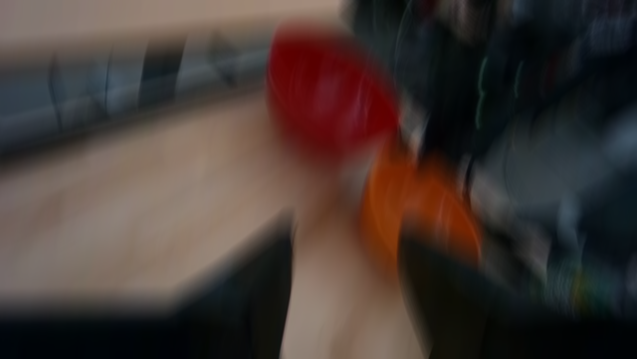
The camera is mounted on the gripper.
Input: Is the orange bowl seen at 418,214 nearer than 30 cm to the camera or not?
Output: No.
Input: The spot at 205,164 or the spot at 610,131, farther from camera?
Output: The spot at 610,131.
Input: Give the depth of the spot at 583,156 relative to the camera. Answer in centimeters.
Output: Approx. 479.3 cm.
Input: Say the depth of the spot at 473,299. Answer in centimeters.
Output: Approx. 6.4 cm.
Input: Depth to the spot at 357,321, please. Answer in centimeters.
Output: Approx. 43.6 cm.
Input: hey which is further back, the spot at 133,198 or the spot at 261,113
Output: The spot at 261,113.
